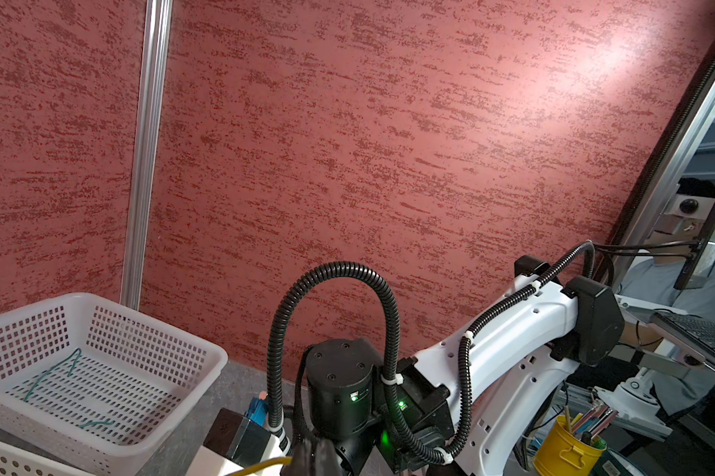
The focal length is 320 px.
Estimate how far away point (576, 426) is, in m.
0.700
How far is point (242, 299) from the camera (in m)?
0.811
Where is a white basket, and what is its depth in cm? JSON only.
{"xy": [143, 373], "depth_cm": 63.2}
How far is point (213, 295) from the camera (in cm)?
82.3
